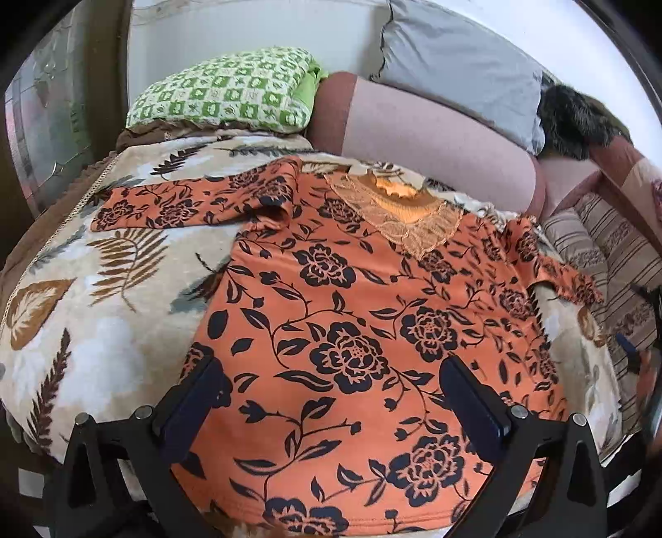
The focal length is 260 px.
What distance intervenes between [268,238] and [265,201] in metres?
0.049

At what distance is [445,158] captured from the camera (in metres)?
0.577

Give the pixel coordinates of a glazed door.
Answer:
[41, 116]

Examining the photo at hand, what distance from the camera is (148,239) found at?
28.4 cm

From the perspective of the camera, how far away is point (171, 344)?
0.662ft

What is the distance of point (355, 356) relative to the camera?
0.768 feet

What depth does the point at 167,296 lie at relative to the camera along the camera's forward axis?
233 millimetres

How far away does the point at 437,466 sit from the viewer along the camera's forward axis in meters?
0.176

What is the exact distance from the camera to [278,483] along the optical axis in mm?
149

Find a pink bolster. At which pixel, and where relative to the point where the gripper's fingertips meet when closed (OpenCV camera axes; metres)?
(422,133), offset (0.246, -0.432, 0.421)

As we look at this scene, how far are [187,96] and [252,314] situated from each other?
0.574 metres

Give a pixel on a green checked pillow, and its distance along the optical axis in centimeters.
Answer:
(232,95), 43.1 centimeters

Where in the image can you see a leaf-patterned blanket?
(95,315)

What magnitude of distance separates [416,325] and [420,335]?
0.013 metres

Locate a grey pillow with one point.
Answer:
[455,66]

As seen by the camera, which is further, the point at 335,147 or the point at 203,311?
the point at 335,147

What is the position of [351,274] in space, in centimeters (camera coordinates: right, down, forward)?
(2.7, -1.2, 31.2)

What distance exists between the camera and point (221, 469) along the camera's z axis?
14.5cm

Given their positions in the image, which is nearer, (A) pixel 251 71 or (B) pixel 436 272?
(B) pixel 436 272

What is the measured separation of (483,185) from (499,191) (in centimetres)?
6.3

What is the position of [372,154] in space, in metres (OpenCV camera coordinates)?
(0.112, -0.334, 0.590)

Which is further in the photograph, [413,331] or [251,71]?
[251,71]
